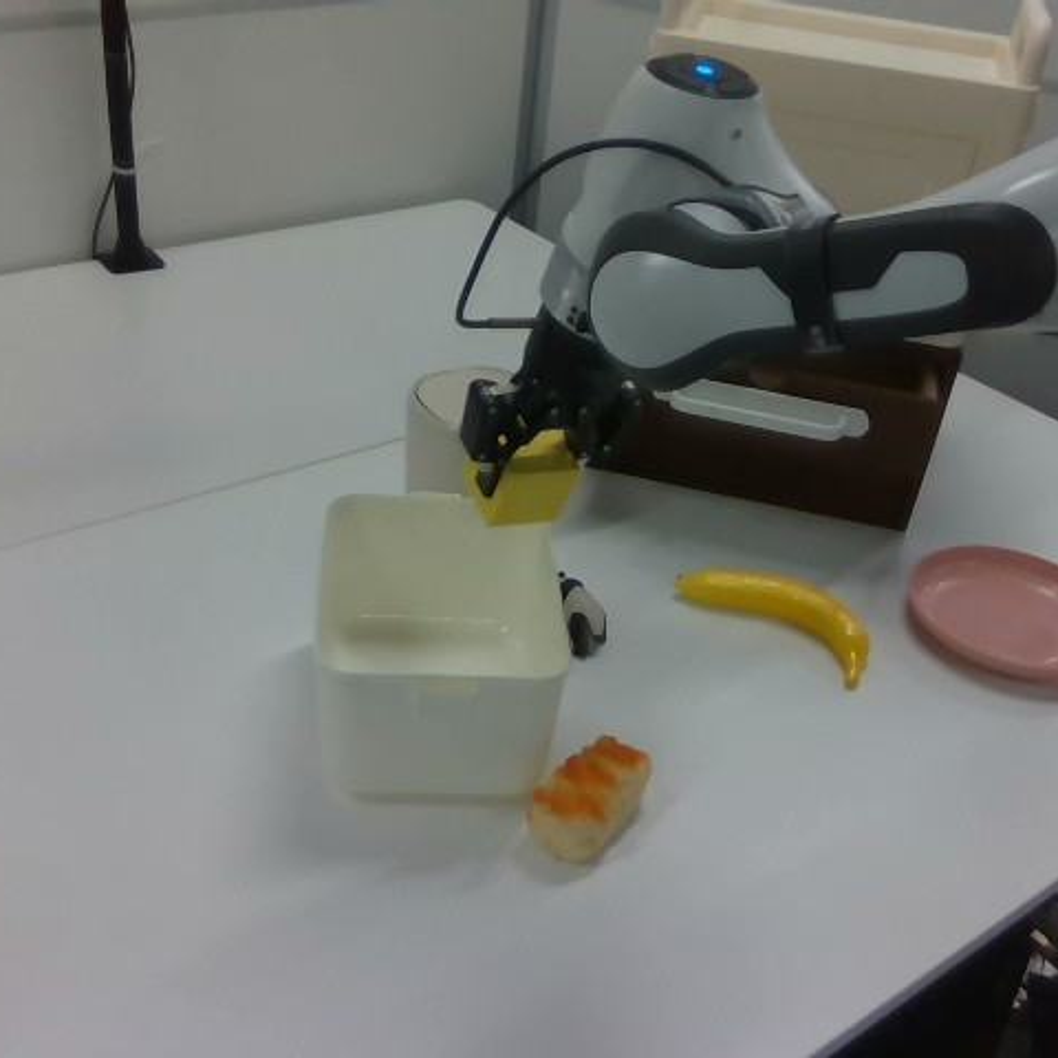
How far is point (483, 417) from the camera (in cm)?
94.6
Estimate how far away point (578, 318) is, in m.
0.882
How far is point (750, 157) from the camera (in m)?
0.786
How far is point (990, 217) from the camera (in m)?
0.628
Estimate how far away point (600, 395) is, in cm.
93.5
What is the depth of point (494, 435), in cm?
99.7
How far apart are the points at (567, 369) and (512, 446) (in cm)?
9.0
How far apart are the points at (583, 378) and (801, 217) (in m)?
0.198
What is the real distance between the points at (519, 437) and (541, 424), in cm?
1.9
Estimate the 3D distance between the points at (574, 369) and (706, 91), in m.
0.210
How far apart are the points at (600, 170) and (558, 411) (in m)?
0.190
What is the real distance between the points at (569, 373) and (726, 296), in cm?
22.3
